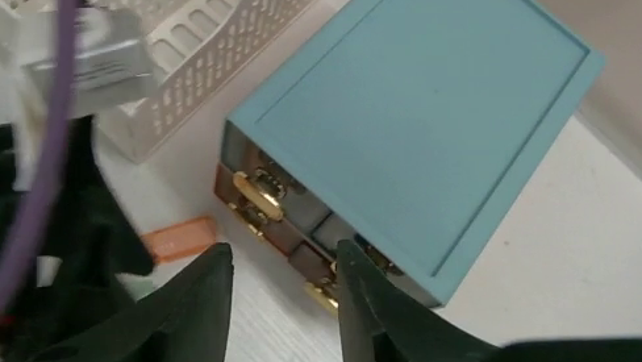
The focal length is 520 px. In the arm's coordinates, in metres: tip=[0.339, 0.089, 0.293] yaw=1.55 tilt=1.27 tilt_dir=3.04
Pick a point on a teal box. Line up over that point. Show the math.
Teal box: at (415, 115)
Going straight down, the gripper lands at: (213, 343)
Gap right in the picture ~ 0.106 m
Gap up in the picture ~ 0.123 m
Picture right, in the arm's axes = (cos(yaw), sin(yaw)) = (cos(1.55), sin(1.55)) = (0.021, 1.000)
Picture up, in the arm's axes = (-sin(yaw), cos(yaw)) = (-1.000, 0.021)
Move = gap right * picture right + gap up * picture up = 0.106 * (0.021, 1.000) + 0.123 * (-1.000, 0.021) = (-0.121, 0.109) m
Target = tip + move = (0.339, 0.089) + (-0.121, 0.109) = (0.218, 0.198) m
Length of the move = sqrt((-0.121)**2 + 0.109**2) = 0.163 m
Lined up before the move (within 0.02 m)? 0.163 >= 0.02, so no
